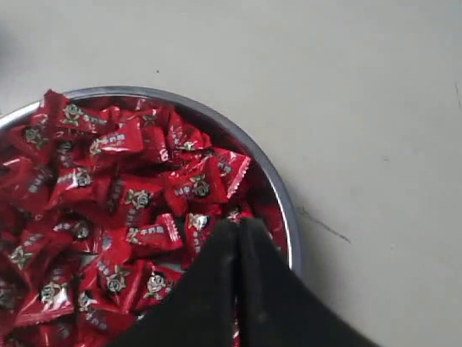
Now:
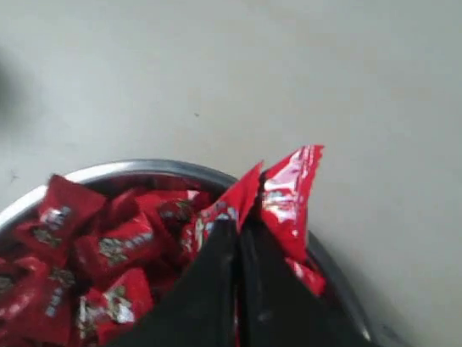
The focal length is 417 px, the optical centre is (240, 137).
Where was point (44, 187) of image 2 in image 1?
[36, 104]
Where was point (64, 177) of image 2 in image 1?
[56, 93]
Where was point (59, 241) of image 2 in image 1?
[46, 140]
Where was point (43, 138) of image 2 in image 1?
[26, 84]
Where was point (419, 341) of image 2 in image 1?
[328, 223]
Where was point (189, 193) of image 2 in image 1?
[153, 110]
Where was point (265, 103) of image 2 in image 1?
[213, 65]
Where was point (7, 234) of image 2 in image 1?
[0, 136]
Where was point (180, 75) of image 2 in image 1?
[144, 44]
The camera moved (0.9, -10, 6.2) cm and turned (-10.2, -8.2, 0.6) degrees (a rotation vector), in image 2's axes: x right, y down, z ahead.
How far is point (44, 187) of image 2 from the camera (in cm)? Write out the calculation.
Match in image 1: (36, 104)
Lens distortion: small
Corrected for the turn = (36, 104) rotated by (10.2, 8.2, -0.6) degrees = (100, 33)
Parallax in y = 33 - 187 = -154 px
Pixels from centre = 33 - 137 = -104 px
Depth = (focal length × move down - pixels from centre × move ahead) / parallax = (417 × (-10) - (-104) × 6.2) / (-154) = (-4170 - (-644.8)) / (-154) = -3525.2 / (-154) = 22.9 cm
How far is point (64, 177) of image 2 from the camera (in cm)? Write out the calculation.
Match in image 1: (56, 93)
Lens distortion: small
Corrected for the turn = (56, 93) rotated by (10.2, 8.2, -0.6) degrees = (118, 22)
Parallax in y = 22 - 177 = -155 px
Pixels from centre = 22 - 137 = -115 px
Depth = (focal length × move down - pixels from centre × move ahead) / parallax = (417 × (-10) - (-115) × 6.2) / (-155) = (-4170 - (-713)) / (-155) = -3457 / (-155) = 22.3 cm
